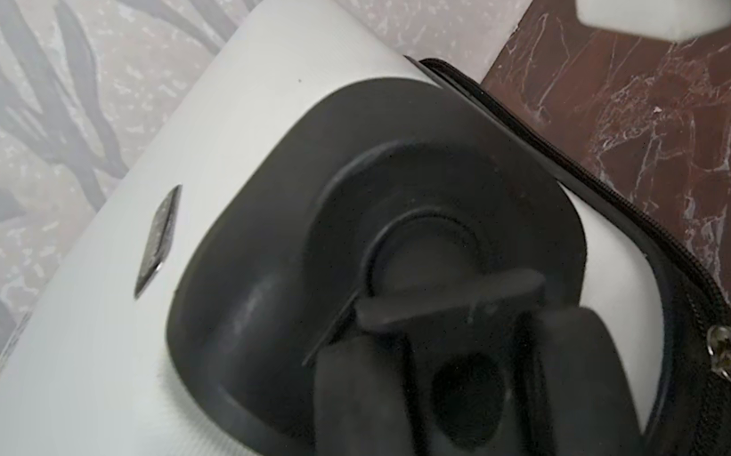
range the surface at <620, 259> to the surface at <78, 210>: 19.3 inches
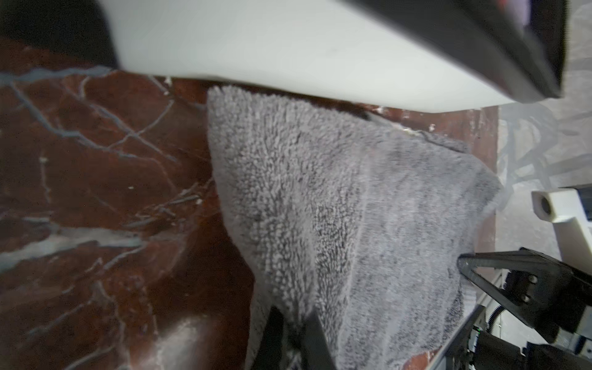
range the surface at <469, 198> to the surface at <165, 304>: 12.1 inches
